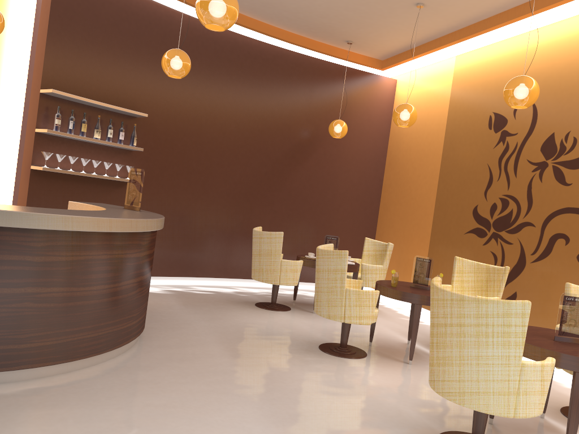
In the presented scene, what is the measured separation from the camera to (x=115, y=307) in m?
3.75

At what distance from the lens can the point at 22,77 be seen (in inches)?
246

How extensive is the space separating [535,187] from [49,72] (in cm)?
575

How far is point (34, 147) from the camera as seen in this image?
569 centimetres

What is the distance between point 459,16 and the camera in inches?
249

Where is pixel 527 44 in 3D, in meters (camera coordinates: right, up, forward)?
(2.94, 2.13, 6.19)

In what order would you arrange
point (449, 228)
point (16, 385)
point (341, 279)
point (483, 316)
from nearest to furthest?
point (483, 316) < point (16, 385) < point (341, 279) < point (449, 228)

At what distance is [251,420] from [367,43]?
630 cm

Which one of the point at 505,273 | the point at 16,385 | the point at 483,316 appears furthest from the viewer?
the point at 505,273

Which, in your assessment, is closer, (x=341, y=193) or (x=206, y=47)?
(x=206, y=47)

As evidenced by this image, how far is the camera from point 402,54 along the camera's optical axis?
7972 mm

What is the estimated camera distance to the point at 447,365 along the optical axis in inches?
115

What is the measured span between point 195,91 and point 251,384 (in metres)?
4.74

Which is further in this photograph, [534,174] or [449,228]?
[449,228]

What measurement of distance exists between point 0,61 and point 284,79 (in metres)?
3.92

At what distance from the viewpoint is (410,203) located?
8046mm

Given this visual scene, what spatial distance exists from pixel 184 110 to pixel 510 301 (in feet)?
18.1

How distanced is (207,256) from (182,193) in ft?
3.41

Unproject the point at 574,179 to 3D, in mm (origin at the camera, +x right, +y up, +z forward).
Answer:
(3052, 403, 5376)

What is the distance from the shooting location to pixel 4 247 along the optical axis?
121 inches

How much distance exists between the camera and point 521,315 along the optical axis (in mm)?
2695

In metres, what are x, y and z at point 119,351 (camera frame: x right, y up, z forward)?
(-1.34, -1.06, 3.95)

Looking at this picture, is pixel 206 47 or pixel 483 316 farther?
pixel 206 47
